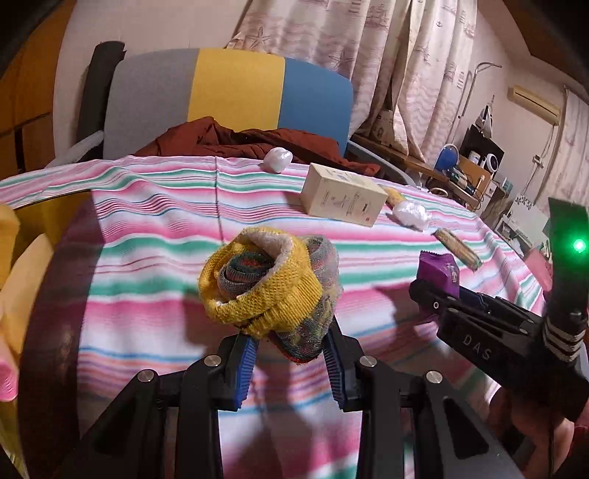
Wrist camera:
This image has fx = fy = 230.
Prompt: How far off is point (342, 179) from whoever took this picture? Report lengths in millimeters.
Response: Point (342, 179) sits 242 millimeters from the camera.

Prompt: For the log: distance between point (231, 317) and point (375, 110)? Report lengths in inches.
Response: Going straight from point (231, 317) to point (375, 110) covers 57.6 inches.

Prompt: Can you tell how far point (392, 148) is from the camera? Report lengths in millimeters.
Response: The camera sees point (392, 148) at a depth of 1126 millimeters.

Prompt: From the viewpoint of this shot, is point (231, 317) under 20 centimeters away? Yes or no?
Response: yes

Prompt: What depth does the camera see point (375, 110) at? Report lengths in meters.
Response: From where the picture was taken, point (375, 110) is about 1.089 meters away.

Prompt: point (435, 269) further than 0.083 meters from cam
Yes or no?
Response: yes

